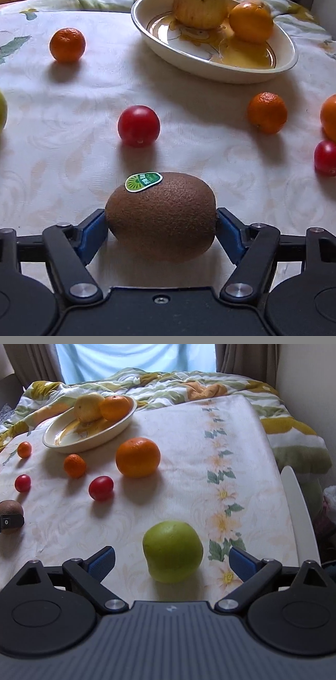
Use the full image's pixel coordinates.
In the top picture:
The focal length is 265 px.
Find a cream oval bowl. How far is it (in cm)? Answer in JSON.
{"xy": [161, 48], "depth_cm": 23.1}
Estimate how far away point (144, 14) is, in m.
0.284
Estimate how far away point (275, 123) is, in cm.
20.8
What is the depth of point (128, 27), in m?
0.301
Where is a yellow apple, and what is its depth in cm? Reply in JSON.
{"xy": [200, 4], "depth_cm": 26.8}
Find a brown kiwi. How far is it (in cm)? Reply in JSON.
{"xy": [161, 217], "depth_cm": 12.2}
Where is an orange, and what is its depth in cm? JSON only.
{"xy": [251, 22], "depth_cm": 27.6}
